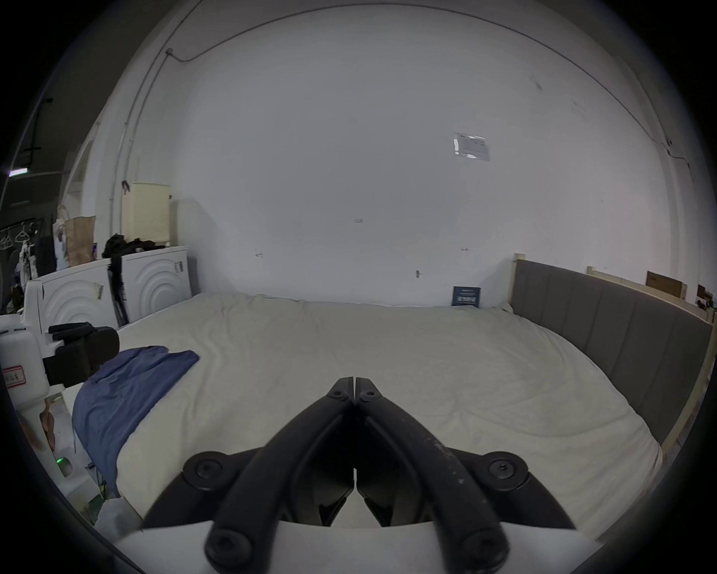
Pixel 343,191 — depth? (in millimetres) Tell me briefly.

Close to 1108 millimetres.

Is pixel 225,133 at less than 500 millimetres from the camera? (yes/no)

no

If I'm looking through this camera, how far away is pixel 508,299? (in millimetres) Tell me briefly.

Depth: 1036 millimetres.

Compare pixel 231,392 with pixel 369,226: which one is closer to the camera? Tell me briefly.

Pixel 231,392, it seems.

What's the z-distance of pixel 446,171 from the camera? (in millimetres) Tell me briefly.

Roughly 1012 millimetres from the viewpoint.

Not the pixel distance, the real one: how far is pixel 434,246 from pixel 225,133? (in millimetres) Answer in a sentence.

I get 1658 millimetres.

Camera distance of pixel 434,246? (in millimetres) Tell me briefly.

Roughly 1116 millimetres from the viewpoint.

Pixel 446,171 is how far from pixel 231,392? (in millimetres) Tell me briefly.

Around 1347 millimetres, point to point.

